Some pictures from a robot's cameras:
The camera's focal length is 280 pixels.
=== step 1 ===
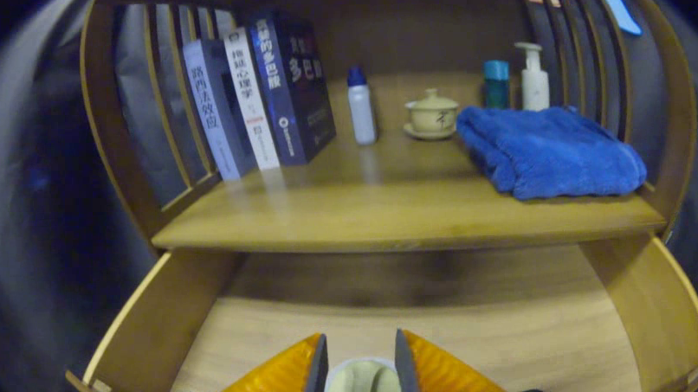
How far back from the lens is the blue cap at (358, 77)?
387 mm
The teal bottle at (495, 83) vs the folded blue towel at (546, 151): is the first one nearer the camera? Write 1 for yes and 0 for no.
0
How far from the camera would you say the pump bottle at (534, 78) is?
326 mm
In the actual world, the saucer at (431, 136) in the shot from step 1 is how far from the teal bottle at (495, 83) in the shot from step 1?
141 mm
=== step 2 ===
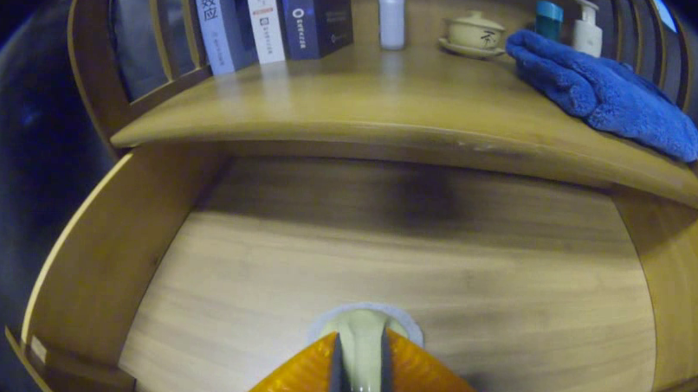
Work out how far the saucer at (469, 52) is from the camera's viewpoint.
283 mm
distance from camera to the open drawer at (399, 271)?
202 mm
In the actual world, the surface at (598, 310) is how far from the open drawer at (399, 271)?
179 mm
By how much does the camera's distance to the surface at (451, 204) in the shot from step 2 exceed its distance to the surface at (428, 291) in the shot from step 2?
64 mm
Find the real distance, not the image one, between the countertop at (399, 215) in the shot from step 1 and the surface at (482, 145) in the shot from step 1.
123 mm
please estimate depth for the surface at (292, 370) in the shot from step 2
91 mm
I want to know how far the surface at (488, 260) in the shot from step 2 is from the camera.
198 mm
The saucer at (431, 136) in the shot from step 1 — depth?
387 mm
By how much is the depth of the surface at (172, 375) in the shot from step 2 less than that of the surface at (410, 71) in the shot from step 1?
305 mm
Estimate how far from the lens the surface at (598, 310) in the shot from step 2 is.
142 mm
